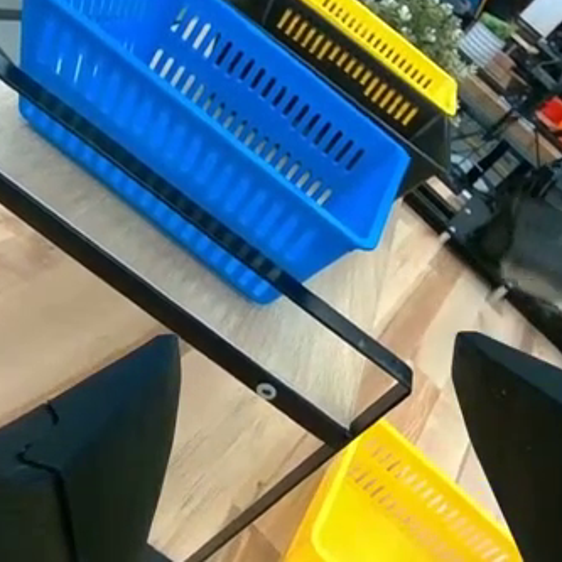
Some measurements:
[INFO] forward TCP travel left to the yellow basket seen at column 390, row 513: 19.8cm.
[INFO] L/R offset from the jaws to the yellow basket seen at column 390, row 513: Right 7.5cm.
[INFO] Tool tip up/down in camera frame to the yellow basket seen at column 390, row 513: Down.
